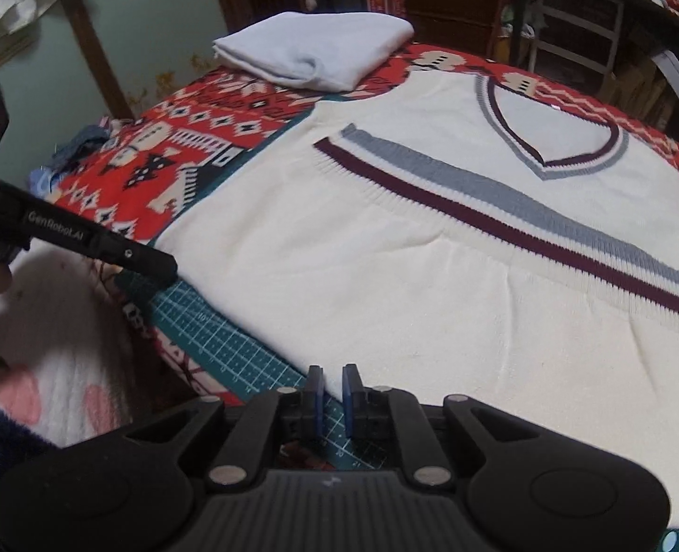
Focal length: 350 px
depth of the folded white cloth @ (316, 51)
38.3 centimeters

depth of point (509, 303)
18.0 centimeters

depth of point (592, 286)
17.8 centimeters

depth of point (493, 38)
124.9 centimeters

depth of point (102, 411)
18.8 centimeters

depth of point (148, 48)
112.5 centimeters

